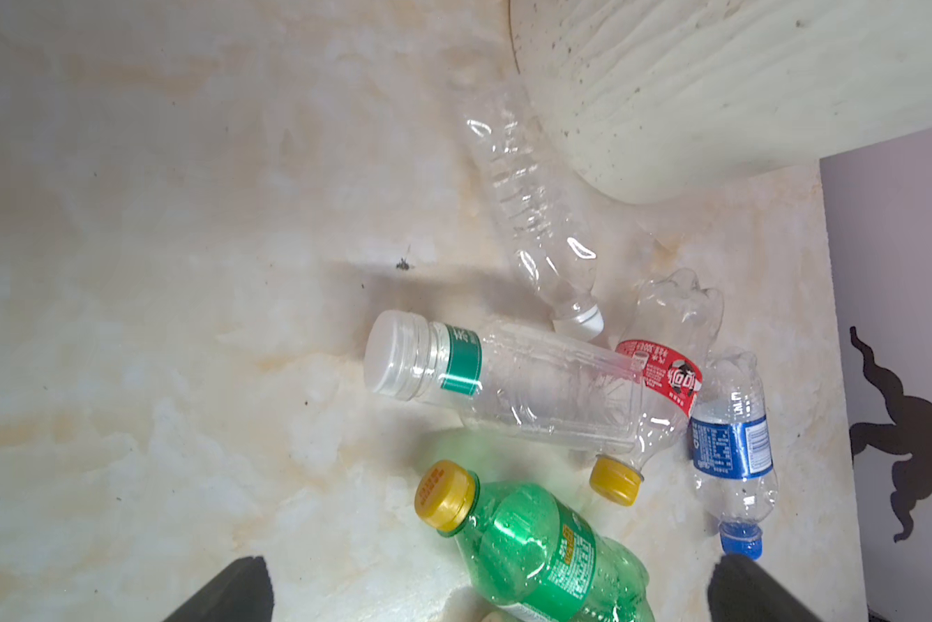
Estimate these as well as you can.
**Question:** gripper aperture needed for the yellow cap near x=444, y=497?
**Answer:** ~2.9 centimetres.

**Question:** What's the 3D distance the green bottle near x=551, y=572 to the yellow cap near x=444, y=497?
**Answer:** ~6.6 centimetres.

